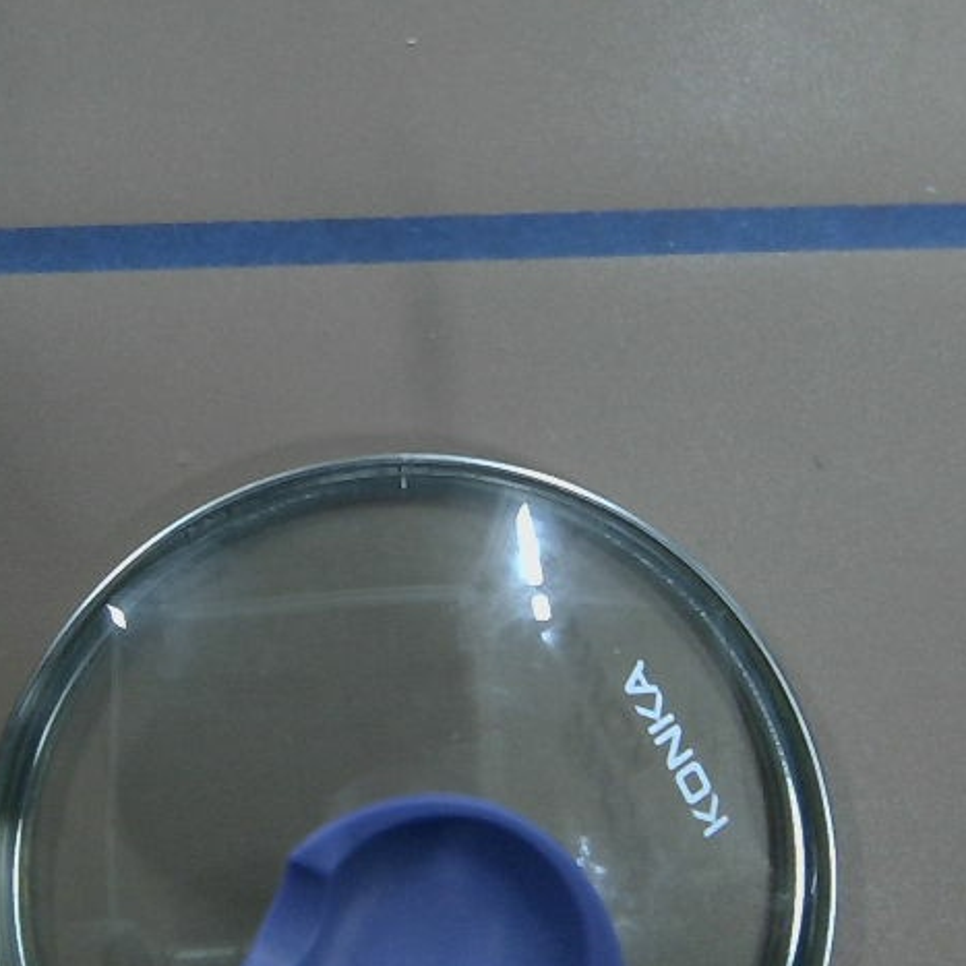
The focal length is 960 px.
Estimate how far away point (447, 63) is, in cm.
20.8
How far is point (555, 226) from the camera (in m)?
0.208
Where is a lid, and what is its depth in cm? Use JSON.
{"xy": [356, 634], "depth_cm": 20.2}
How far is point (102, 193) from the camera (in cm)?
20.5
